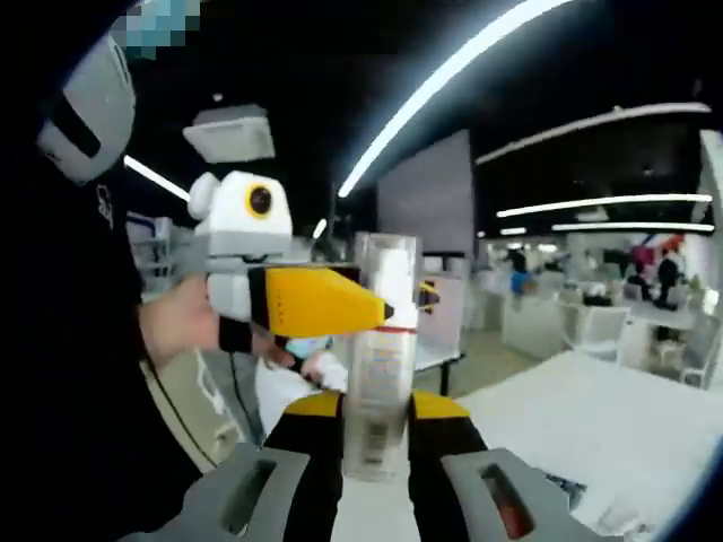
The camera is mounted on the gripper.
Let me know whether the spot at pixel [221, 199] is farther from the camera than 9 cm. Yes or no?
yes
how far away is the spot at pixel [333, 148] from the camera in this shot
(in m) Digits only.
2.888
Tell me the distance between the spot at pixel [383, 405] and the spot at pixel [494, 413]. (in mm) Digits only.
640
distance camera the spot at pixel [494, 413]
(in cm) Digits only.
54.1
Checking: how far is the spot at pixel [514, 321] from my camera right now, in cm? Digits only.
255.6
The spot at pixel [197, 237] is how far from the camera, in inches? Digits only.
5.3
